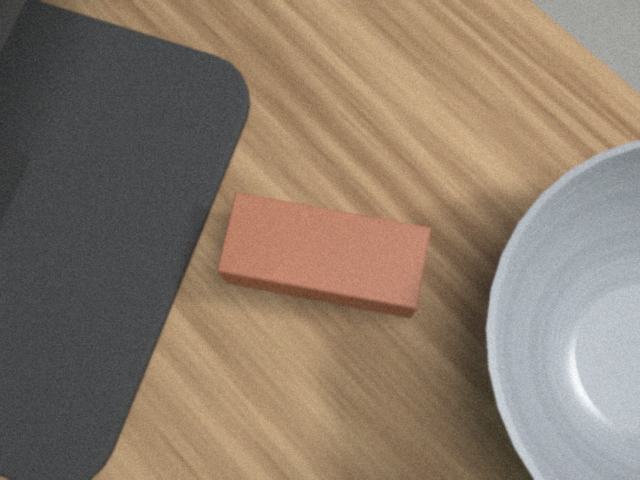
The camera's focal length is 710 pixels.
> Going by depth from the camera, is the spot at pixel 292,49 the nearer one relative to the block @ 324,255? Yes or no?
no
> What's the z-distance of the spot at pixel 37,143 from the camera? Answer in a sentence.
The range from the camera to the spot at pixel 37,143 is 34.5 centimeters.
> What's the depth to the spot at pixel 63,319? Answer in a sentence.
The camera depth at the spot at pixel 63,319 is 32.4 centimeters.
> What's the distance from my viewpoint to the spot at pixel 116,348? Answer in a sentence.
From where the picture was taken, the spot at pixel 116,348 is about 32.0 centimeters away.
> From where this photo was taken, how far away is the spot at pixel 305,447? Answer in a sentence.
The spot at pixel 305,447 is at a depth of 31.7 centimeters.
